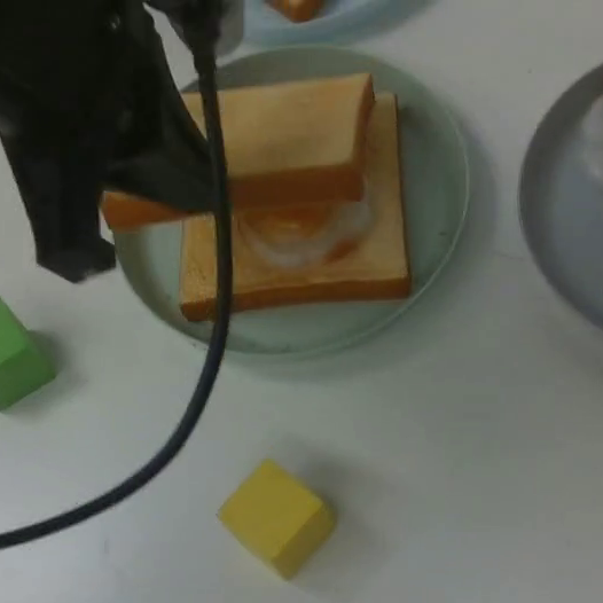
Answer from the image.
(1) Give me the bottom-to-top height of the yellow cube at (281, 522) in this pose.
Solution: 1.4 inches.
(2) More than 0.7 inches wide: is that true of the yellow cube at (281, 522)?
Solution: Yep.
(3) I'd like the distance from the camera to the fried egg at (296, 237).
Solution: 20.5 inches.
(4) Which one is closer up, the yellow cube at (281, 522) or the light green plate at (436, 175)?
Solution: The yellow cube.
